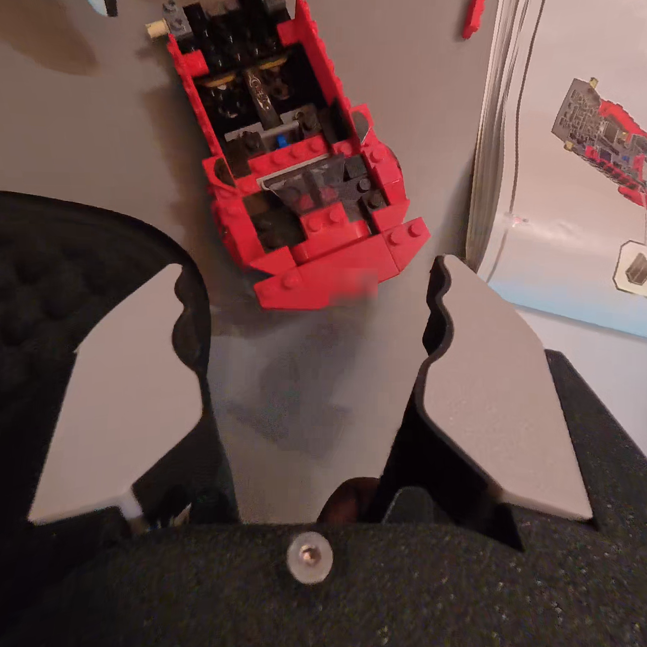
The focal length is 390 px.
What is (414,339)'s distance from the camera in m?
0.169

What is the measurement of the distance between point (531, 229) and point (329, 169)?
3.29 inches

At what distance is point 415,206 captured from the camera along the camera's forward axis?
0.168 m

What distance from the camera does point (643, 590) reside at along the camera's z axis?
54 millimetres

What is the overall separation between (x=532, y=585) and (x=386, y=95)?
177 millimetres

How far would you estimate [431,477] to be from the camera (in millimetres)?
74

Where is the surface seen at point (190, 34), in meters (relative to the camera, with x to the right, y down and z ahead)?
(-0.053, -0.115, 0.143)

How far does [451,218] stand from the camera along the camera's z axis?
0.559 feet

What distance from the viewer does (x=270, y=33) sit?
14.7 cm

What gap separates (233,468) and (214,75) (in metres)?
0.158

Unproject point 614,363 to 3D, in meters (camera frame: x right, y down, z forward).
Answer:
(0.129, 0.017, 0.178)

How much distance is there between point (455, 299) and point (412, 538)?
0.065 m

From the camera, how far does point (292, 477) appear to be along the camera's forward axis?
163 mm

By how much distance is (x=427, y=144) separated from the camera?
0.553 ft

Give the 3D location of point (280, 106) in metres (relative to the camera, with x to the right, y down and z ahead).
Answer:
(-0.018, -0.091, 0.154)

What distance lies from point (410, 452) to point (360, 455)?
3.71 inches

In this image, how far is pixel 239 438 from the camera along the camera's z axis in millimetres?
160

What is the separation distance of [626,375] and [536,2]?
0.177m
